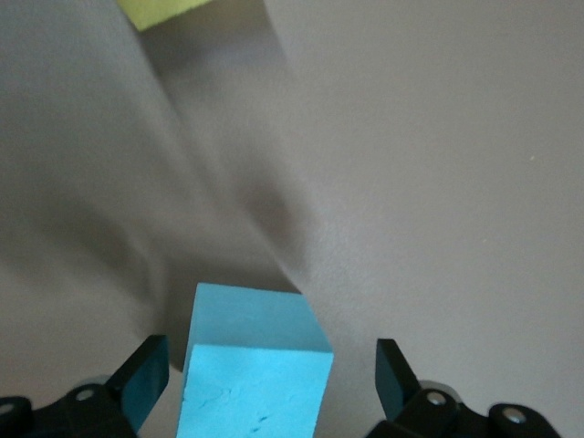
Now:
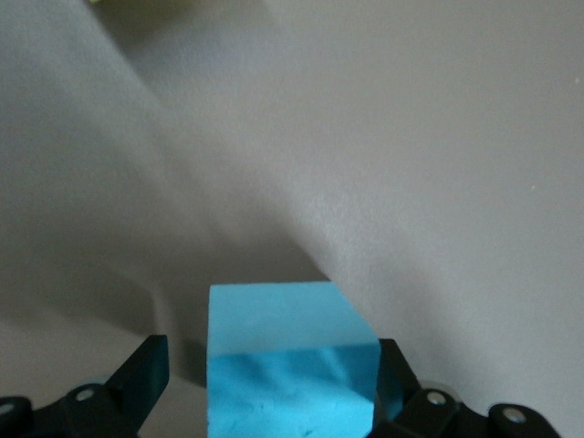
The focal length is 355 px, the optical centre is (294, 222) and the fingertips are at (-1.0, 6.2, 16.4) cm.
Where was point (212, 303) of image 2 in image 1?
[197, 299]
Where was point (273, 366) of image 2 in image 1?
[244, 360]
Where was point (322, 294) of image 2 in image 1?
[293, 304]
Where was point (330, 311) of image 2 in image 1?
[297, 321]
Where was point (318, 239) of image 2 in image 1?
[296, 257]
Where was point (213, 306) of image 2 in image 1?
[199, 301]
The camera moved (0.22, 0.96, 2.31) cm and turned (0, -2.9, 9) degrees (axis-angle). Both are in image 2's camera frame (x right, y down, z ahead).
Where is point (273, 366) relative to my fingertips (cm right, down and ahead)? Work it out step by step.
Match in image 1: (244, 360)
Lens distortion: small, but the shift is too small to rely on once the turn is undone
Depth by eye ≈ 11.8 cm
Right of the camera = (x − centre x) × depth ÷ focal length = (273 − 294) × 11.8 ÷ 355 = -0.7 cm
Down from the camera = (y − centre y) × depth ÷ focal length = (366 − 222) × 11.8 ÷ 355 = 4.8 cm
From the fingertips = (right, down, depth) − fingertips = (-0.7, 4.8, 11.8) − (-1.0, 6.2, 16.4) = (0.3, -1.4, -4.6) cm
Is that point where the fingertips would close? maybe
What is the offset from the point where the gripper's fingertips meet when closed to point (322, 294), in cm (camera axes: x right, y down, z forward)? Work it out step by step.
Match in image 1: (293, 304)
Lens distortion: small
With the camera's turn undone = (293, 304) rotated by (0, 2.9, -9) degrees = (324, 302)
Shift in y = 302 − 294 = 8 px, too small to triangulate
Depth by eye ≈ 16.6 cm
Right of the camera = (x − centre x) × depth ÷ focal length = (322 − 294) × 16.6 ÷ 355 = 1.3 cm
Down from the camera = (y − centre y) × depth ÷ focal length = (294 − 222) × 16.6 ÷ 355 = 3.4 cm
From the fingertips = (right, down, depth) − fingertips = (1.3, 3.4, 16.6) − (-1.0, 6.2, 16.4) = (2.3, -2.8, 0.2) cm
Is that point where the fingertips would close? no
